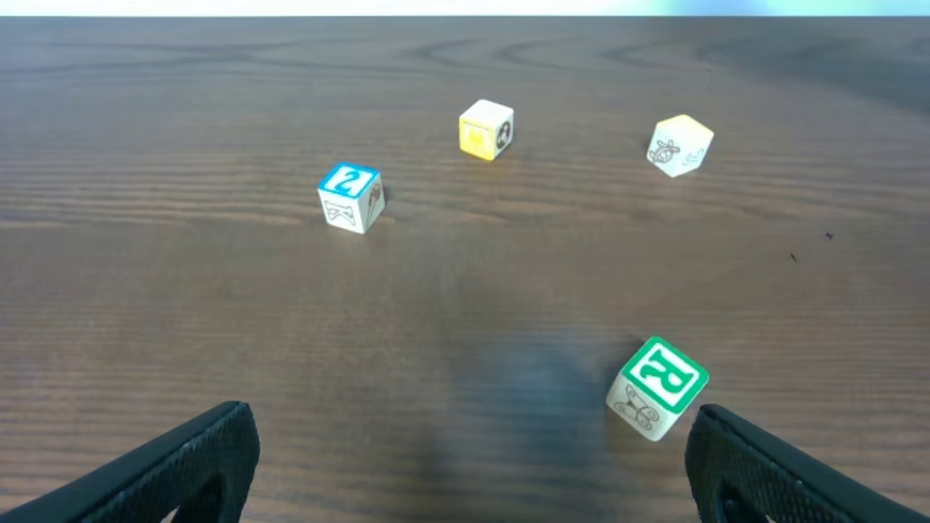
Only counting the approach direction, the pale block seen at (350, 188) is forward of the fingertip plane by 207 mm.
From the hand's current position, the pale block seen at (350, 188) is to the left.
